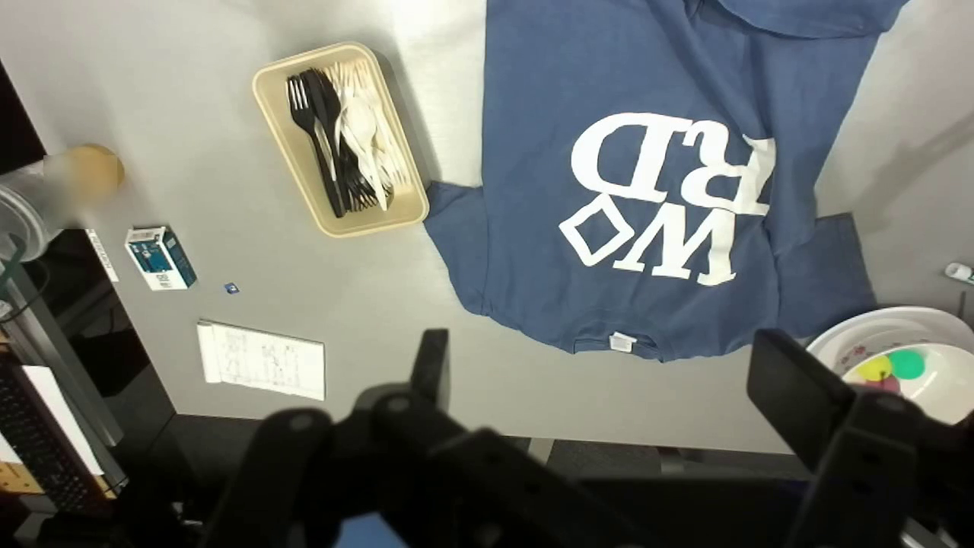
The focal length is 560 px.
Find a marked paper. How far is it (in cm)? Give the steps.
Position in the image: (262, 358)
Opposite edges: (199, 350), (324, 370)
Apparent span = sqrt((324 - 199)**2 + (370 - 350)**2) = 127 px
Physical span ~ 21.7 cm
Distance from the camera = focal length * physical span / apparent span = 560 * 21.7 / 127 = 95.7 cm
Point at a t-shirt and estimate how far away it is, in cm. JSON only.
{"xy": [662, 183], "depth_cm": 68.3}
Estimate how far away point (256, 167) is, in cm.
74.3
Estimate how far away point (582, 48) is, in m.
0.61
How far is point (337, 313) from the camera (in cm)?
87.3
